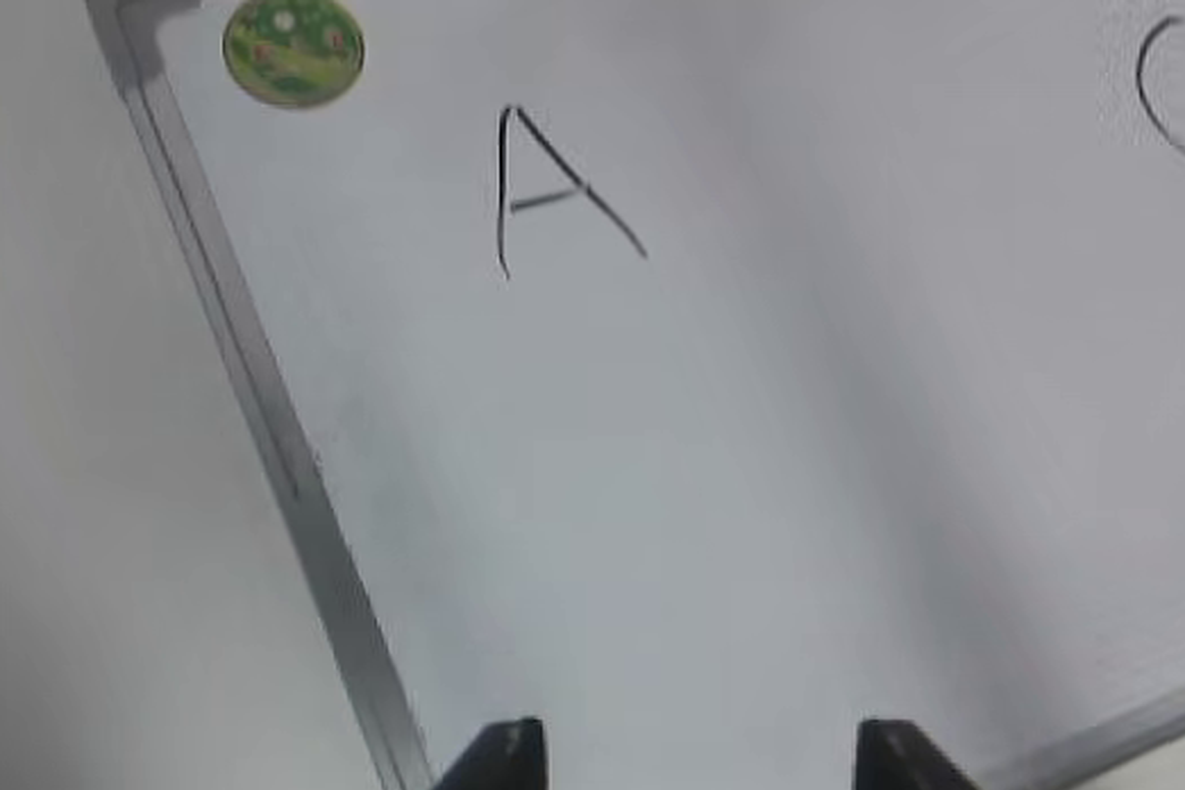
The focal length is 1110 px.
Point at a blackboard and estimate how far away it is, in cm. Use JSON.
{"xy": [843, 502], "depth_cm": 47.0}
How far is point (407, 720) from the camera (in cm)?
42.1
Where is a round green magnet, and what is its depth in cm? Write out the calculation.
Location: (296, 44)
Edges: (223, 55), (364, 55)
Size in pixels = 364 - 223 = 141 px
Actual size ≈ 5.6 cm
Depth = focal length × actual size / size in pixels = 1110 × 5.6 / 141 = 44.1 cm
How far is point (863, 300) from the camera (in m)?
0.491
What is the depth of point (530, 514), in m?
0.444
